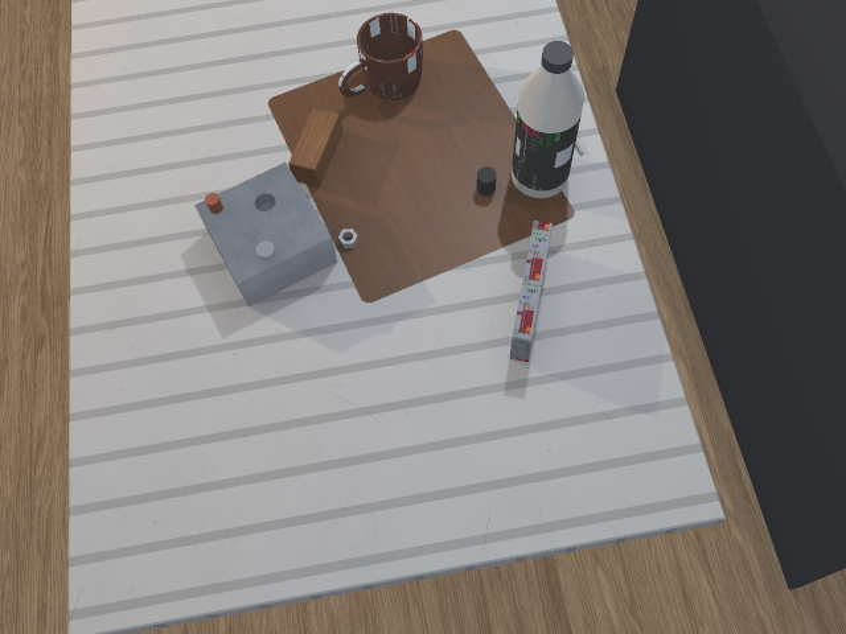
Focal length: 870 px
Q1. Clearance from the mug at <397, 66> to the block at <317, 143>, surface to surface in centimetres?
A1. approx. 3cm

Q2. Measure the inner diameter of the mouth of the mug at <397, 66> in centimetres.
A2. approx. 7cm

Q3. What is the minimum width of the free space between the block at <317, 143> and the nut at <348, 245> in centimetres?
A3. approx. 7cm

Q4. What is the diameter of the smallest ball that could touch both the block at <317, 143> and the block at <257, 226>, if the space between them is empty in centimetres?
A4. approx. 1cm

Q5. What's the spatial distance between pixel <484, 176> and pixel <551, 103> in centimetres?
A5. approx. 14cm

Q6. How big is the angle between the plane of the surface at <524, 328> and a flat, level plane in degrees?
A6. approx. 0 deg

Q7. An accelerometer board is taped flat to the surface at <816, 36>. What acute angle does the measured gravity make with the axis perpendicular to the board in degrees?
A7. approx. 90 deg

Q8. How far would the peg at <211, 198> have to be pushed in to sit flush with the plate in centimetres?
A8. approx. 2cm

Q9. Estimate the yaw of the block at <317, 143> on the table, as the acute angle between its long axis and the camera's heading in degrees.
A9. approx. 21 deg

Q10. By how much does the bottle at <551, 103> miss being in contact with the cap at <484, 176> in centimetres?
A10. approx. 2cm

